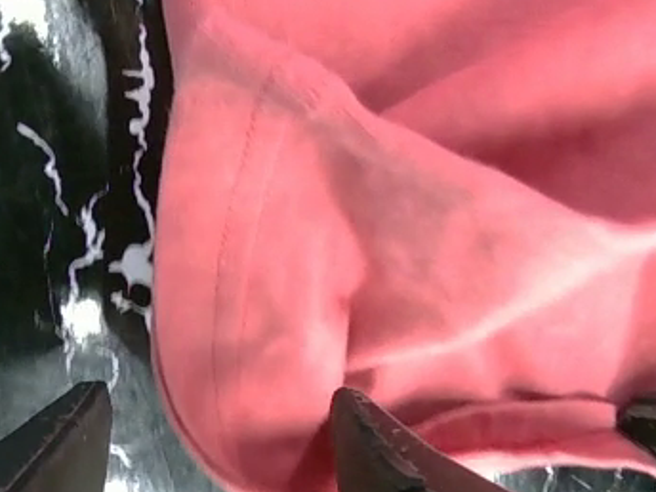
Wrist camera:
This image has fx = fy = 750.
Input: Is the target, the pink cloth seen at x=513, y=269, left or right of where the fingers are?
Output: Right.
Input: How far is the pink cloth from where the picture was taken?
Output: 16.3 cm.
